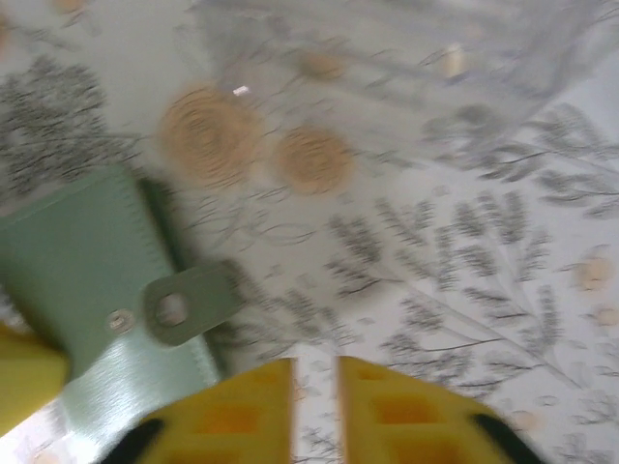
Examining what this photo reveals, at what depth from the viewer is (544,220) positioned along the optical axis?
0.147m

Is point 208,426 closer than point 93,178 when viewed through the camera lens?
Yes

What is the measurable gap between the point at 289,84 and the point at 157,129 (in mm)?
56

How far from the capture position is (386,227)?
0.495ft

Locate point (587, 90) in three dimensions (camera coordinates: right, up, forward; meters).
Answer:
(0.104, 0.054, 0.141)

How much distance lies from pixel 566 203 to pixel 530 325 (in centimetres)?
5.1

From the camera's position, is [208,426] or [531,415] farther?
[531,415]

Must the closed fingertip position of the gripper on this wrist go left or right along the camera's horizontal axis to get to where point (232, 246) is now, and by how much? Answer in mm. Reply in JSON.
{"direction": "left", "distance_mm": 34}

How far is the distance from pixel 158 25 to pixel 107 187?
0.066m

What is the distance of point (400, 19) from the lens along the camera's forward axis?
0.142 meters

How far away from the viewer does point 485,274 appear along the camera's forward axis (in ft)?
0.495

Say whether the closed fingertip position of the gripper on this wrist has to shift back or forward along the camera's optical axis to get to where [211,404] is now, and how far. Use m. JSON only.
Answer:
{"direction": "back", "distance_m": 0.023}

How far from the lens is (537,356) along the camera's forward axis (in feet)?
0.504

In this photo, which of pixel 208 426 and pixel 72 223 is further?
pixel 72 223

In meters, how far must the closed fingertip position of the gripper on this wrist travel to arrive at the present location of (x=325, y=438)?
0.088

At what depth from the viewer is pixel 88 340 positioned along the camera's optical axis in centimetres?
14.7

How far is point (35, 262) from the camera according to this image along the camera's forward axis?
5.69 inches

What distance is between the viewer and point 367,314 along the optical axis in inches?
6.11

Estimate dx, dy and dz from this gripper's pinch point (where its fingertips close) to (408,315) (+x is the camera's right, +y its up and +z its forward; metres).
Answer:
(0.038, 0.001, 0.061)

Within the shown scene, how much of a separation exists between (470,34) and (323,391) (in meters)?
0.154

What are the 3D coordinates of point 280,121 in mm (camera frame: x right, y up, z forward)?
(-12, 43, 148)

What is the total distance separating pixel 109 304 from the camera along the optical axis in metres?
0.145

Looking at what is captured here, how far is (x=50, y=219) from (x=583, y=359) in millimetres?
218

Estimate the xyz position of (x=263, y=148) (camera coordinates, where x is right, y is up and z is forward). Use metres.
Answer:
(-0.019, 0.033, 0.150)

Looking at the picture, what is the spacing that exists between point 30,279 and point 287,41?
0.136 meters
